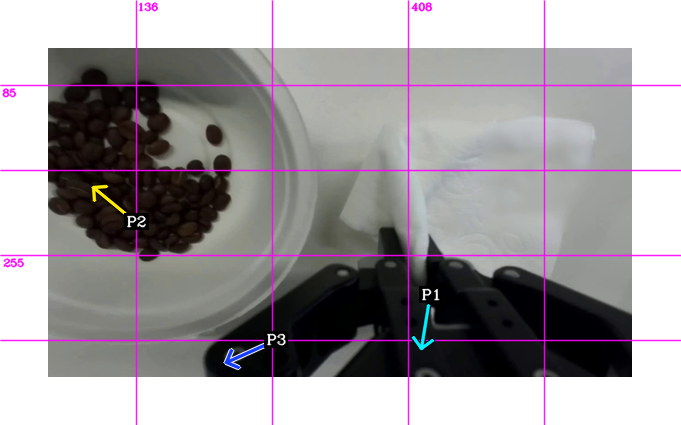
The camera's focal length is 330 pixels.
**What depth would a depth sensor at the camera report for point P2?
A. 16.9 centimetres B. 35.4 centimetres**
A. 16.9 centimetres

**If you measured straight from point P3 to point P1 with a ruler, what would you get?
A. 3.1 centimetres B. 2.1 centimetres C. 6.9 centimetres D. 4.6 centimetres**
D. 4.6 centimetres

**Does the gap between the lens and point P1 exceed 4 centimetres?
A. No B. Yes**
B. Yes

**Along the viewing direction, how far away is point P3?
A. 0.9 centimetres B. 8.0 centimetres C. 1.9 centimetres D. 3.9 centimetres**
B. 8.0 centimetres

